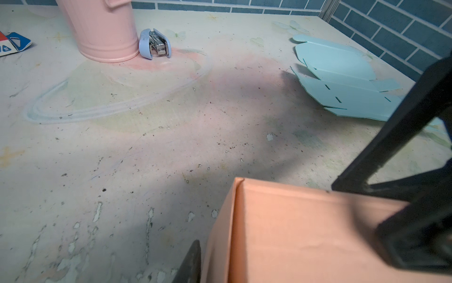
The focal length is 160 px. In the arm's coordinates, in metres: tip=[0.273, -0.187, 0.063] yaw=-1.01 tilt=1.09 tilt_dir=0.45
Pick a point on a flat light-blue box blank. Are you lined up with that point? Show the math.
Flat light-blue box blank: at (342, 85)
Spot straight below the gripper: (218, 246)
Gap right in the image ≈ 0.288 m
Gap up in the image ≈ 0.299 m
Image right, in the arm's axes = (cos(yaw), sin(yaw)) = (cos(-1.01), sin(-1.01)) = (0.532, -0.847)
Image up, in the arm's axes = (-sin(yaw), cos(yaw)) = (0.847, 0.532)
Move = gap right · image right + gap up · image up = 0.288 · (0.532, -0.847) + 0.299 · (0.847, 0.532) = (0.406, -0.085) m
Target = tip + move = (0.273, -0.187) + (0.406, -0.085) = (0.679, -0.272) m
Distance to move = √(0.406² + (-0.085)²) = 0.415 m
Lined up (within 0.02 m)? 0.415 ≥ 0.02, so no
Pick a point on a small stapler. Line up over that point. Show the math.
Small stapler: at (154, 44)
Spot straight below the gripper: (218, 246)
Gap right in the image ≈ -0.102 m
Gap up in the image ≈ 0.286 m
Image right, in the arm's axes = (cos(yaw), sin(yaw)) = (cos(-1.01), sin(-1.01)) = (0.532, -0.847)
Image up, in the arm's axes = (-sin(yaw), cos(yaw)) = (0.847, 0.532)
Move = gap right · image right + gap up · image up = -0.102 · (0.532, -0.847) + 0.286 · (0.847, 0.532) = (0.188, 0.239) m
Target = tip + move = (0.273, -0.187) + (0.188, 0.239) = (0.461, 0.052) m
Distance to move = √(0.188² + 0.239²) = 0.304 m
Lined up to begin with (within 0.02 m)? 0.304 ≥ 0.02, so no
